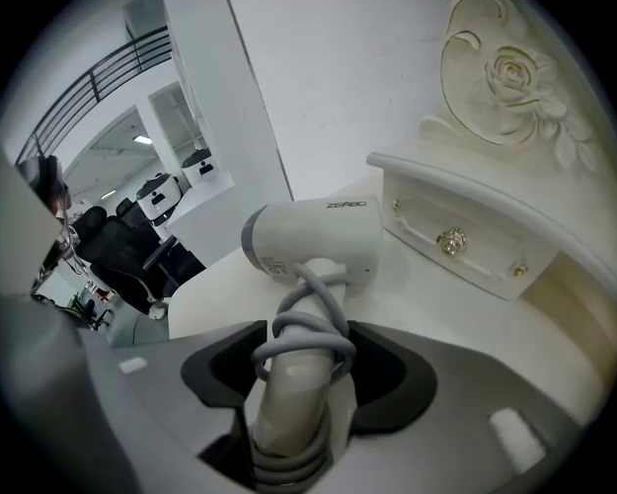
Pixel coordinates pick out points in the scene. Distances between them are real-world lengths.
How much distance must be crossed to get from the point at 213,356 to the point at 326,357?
5.9 centimetres

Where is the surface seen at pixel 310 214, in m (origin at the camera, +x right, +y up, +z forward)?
(0.002, 0.025, 0.114)

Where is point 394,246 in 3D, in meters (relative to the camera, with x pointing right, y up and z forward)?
(0.094, 0.001, 0.150)

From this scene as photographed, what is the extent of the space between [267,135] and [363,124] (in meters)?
0.49

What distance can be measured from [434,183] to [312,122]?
399 millimetres

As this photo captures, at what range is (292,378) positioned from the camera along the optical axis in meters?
0.06

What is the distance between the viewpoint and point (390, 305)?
11.1cm

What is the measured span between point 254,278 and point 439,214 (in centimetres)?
19.2

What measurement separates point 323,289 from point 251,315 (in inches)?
3.46

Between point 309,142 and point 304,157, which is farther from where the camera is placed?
point 304,157

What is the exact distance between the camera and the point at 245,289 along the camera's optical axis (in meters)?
0.16

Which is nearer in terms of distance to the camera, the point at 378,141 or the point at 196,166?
the point at 378,141

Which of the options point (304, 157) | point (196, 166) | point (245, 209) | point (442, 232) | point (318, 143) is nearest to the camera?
point (442, 232)

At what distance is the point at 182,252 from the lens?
610 millimetres

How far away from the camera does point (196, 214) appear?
21.08 inches

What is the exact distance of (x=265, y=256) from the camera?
0.385 feet

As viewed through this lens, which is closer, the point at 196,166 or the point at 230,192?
the point at 230,192

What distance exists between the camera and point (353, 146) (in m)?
0.28

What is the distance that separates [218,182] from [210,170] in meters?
0.97

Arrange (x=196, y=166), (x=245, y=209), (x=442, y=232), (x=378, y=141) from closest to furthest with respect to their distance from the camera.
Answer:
(x=442, y=232)
(x=378, y=141)
(x=245, y=209)
(x=196, y=166)

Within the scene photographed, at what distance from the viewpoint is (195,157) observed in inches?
50.31

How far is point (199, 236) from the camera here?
1.913 ft

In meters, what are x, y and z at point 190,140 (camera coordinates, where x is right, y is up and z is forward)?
(-2.778, 2.515, 2.453)
